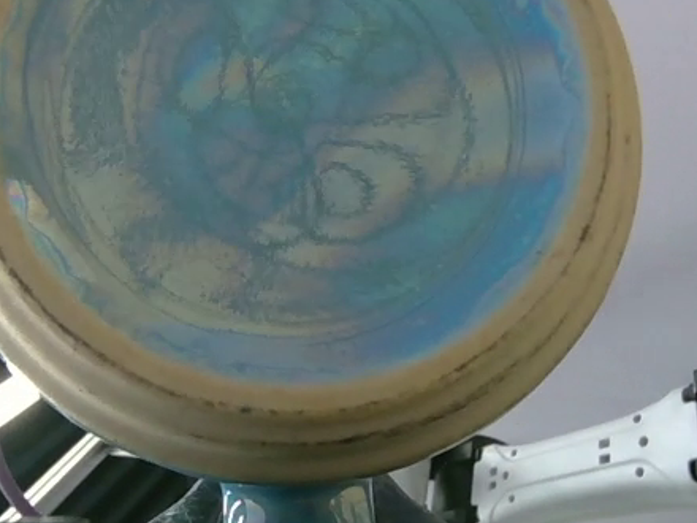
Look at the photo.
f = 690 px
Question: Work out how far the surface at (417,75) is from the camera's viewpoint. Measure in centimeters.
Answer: 8.4 cm

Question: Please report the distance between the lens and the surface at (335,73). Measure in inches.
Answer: 3.3 in

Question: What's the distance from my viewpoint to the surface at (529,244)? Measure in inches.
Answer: 3.1 in

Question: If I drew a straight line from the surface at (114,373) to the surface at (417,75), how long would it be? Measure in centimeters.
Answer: 4.9 cm

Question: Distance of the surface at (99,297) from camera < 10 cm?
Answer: yes

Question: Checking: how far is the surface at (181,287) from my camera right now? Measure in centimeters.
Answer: 7.5 cm

